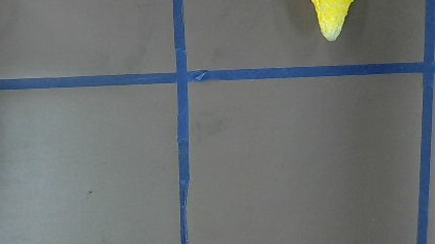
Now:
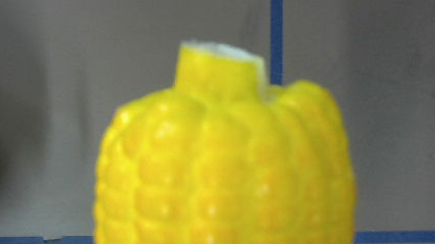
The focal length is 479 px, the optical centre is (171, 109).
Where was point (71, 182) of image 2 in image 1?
[3, 33]
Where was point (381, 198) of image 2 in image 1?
[269, 41]
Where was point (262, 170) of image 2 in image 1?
out of view
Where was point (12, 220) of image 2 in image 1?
out of view
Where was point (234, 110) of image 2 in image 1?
out of view
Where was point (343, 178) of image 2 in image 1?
moved
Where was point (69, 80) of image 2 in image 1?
out of view
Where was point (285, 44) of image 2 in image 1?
out of view
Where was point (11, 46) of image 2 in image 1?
out of view
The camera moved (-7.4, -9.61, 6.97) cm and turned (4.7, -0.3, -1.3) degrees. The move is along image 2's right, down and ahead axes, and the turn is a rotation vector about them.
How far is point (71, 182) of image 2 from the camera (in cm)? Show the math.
Same point in image 1: (3, 33)
Lens distortion: small
Without the rotation = (3, 33) rotated by (-4.7, 0.3, 1.3) degrees = (9, 69)
Disparity in y = 69 - 182 = -113 px
Pixels from centre = 69 - 109 = -40 px
Depth = (focal length * move down - pixels from centre * move ahead) / disparity = (479 * (-9.61) - (-40) * 6.97) / (-113) = (-4603.19 - (-278.8)) / (-113) = -4324.39 / (-113) = 38.3 cm
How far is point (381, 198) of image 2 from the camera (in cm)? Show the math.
Same point in image 1: (269, 41)
Lens distortion: small
Without the rotation = (269, 41) rotated by (-4.7, 0.3, 1.3) degrees = (272, 83)
Disparity in y = 83 - 198 = -115 px
Pixels from centre = 83 - 109 = -26 px
Depth = (focal length * move down - pixels from centre * move ahead) / disparity = (479 * (-9.61) - (-26) * 6.97) / (-115) = (-4603.19 - (-181.22)) / (-115) = -4421.97 / (-115) = 38.5 cm
